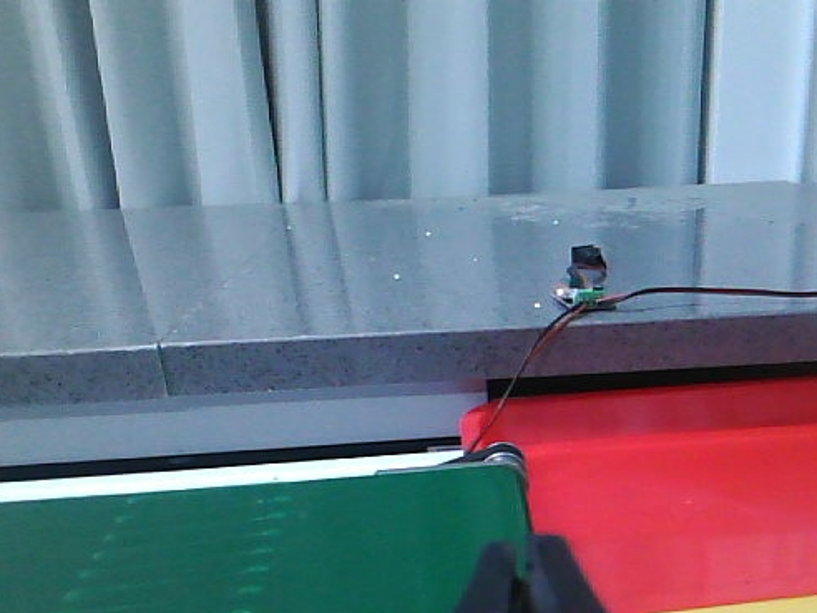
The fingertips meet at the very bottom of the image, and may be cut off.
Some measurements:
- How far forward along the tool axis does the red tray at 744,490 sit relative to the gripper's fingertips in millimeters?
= 378
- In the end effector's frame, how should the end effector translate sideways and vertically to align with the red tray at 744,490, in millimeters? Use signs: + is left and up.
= [-143, -184]
